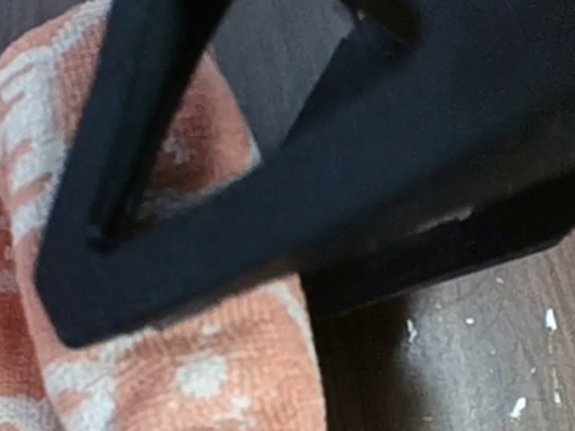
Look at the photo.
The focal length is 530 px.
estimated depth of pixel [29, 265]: 0.076 m
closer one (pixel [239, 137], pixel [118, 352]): pixel [118, 352]
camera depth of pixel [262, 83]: 0.168 m
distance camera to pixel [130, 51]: 0.063 m
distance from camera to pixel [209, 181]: 0.088 m
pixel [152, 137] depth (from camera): 0.071 m
